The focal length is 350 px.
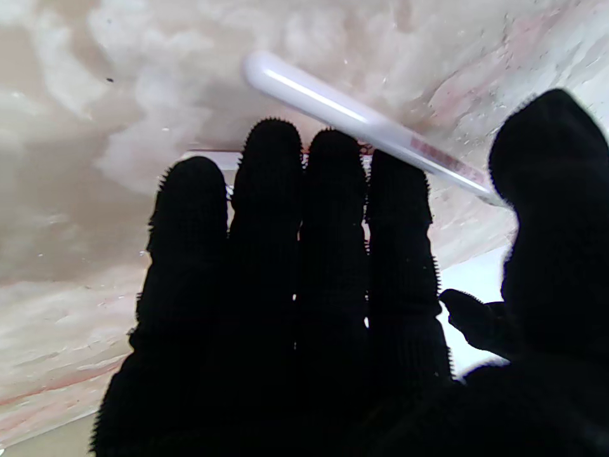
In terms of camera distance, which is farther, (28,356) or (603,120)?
(603,120)

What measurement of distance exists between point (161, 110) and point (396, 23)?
0.319ft

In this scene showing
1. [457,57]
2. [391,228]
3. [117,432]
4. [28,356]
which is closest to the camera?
[117,432]

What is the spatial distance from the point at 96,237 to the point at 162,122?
7.4cm

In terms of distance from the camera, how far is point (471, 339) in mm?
175

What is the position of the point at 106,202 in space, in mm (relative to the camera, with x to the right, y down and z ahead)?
(-84, -11, 156)

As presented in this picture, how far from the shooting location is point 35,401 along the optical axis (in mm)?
312

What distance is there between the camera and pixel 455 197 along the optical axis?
13.38 inches

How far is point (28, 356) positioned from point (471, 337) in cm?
27.8

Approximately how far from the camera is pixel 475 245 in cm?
57.0

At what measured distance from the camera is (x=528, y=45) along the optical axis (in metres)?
0.179

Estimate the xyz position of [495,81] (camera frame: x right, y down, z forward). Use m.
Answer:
(0.112, -0.086, 0.194)

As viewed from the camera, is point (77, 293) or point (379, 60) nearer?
point (379, 60)

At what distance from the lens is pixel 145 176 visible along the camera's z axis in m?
0.152

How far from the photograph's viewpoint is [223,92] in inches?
5.22

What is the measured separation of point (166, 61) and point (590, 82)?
29.8cm

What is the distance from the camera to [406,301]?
0.094m

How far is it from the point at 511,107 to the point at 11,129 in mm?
265

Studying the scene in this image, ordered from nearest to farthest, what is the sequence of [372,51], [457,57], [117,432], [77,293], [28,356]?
[117,432] → [372,51] → [457,57] → [77,293] → [28,356]

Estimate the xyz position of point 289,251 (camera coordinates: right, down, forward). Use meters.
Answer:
(-0.004, 0.006, 0.096)

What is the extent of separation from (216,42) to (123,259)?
0.432 ft

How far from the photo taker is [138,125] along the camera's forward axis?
0.427 feet

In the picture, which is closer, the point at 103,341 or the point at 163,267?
the point at 163,267
